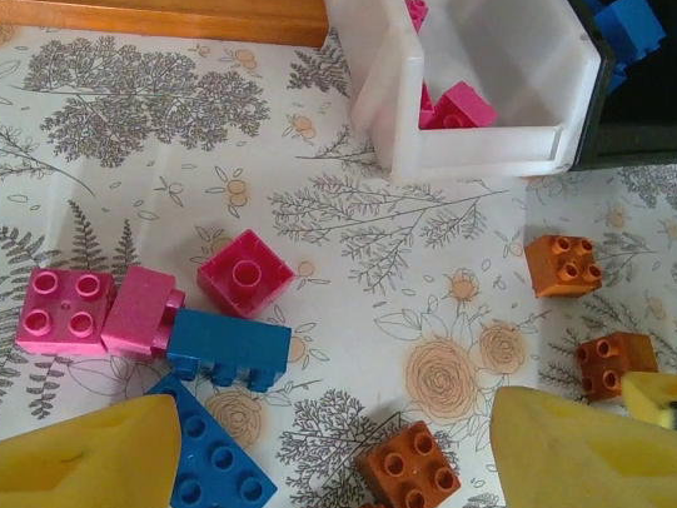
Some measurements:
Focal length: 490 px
Query: Tell me the distance from the viewpoint to point (646, 88). Reply in plain English.
Result: Somewhere near 36.0 cm.
Query: What's the depth of point (353, 503) in this frame? Reply in plain English.
Result: Estimated at 21.6 cm.
Query: Range to point (554, 491)? Reply in plain English.
Result: Somewhere near 7.1 cm.
Query: Calculate the distance from the white tray located at (484, 153) to the floral table located at (110, 187). Reply in plain English.
Result: 20.0 cm
Query: At what distance from the camera does the floral table located at (110, 187) appear? Reply in plain English.
Result: The floral table located at (110, 187) sits about 24.2 cm away.
Query: Pick the farther one: point (471, 90) or point (386, 384). Reply in plain English.
Result: Point (471, 90), I'd say.
Query: I need the actual distance from point (386, 384) to point (471, 90), not the on-screen one. Reply in plain English.
Result: That's roughly 18.1 cm.
Query: How far back from the lens is the white tray located at (484, 153)? Reply in plain English.
Result: Roughly 27.0 cm.
